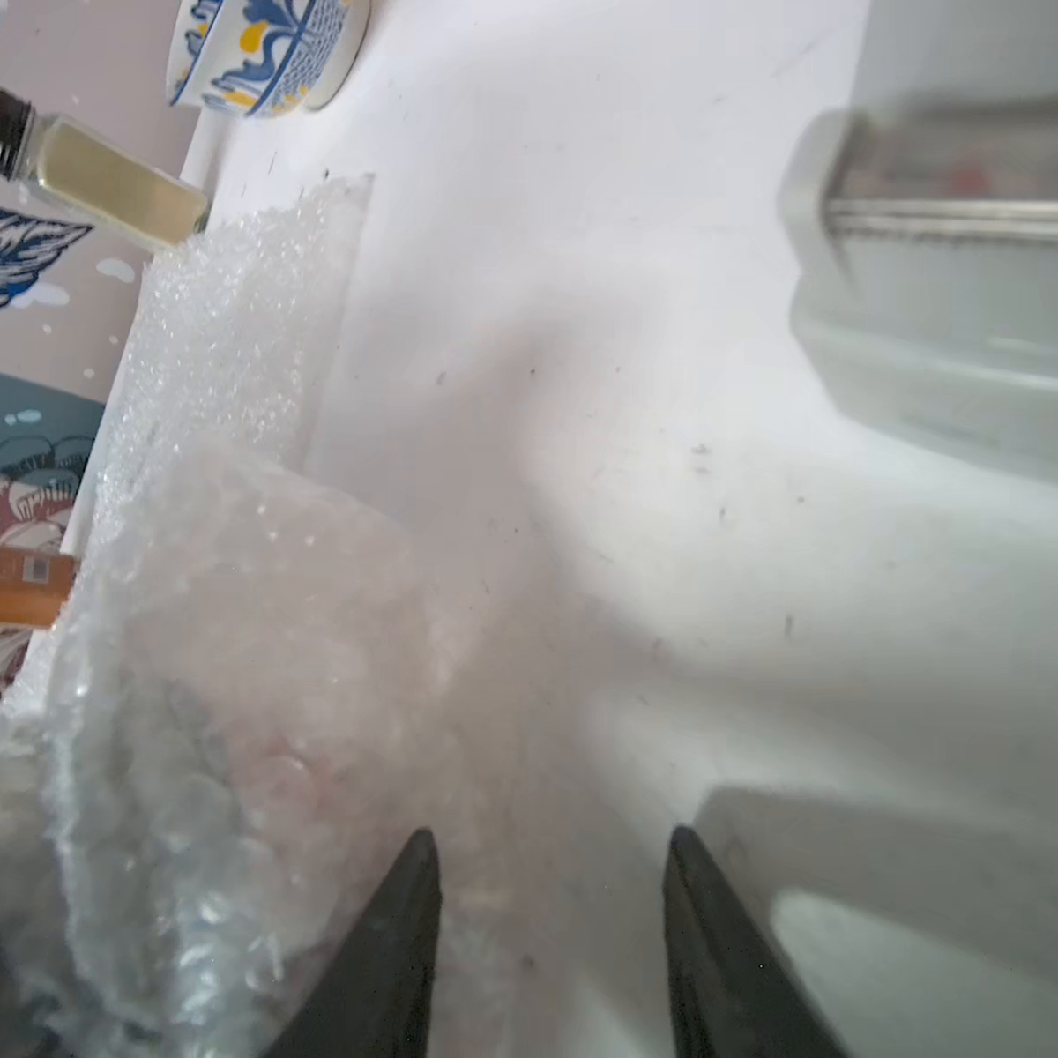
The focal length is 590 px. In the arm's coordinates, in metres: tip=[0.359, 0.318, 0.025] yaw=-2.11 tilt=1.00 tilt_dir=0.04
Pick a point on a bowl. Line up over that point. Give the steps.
Bowl: at (260, 56)
Spot straight below the gripper: (612, 849)
Gap right in the picture ≈ -0.131 m
Gap up in the picture ≈ 0.254 m
Picture right, in the arm's axes = (cos(yaw), sin(yaw)) = (cos(-2.11), sin(-2.11)) = (-0.513, -0.858)
Picture up, in the arm's axes = (-sin(yaw), cos(yaw)) = (0.858, -0.513)
Move = gap right × picture right + gap up × picture up = -0.131 × (-0.513, -0.858) + 0.254 × (0.858, -0.513) = (0.285, -0.018) m
Target = tip + move = (0.359, 0.318) + (0.285, -0.018) = (0.644, 0.300) m
Length of the move = √(0.285² + (-0.018)²) = 0.286 m
Lined up before the move (within 0.02 m)? 0.286 ≥ 0.02, so no
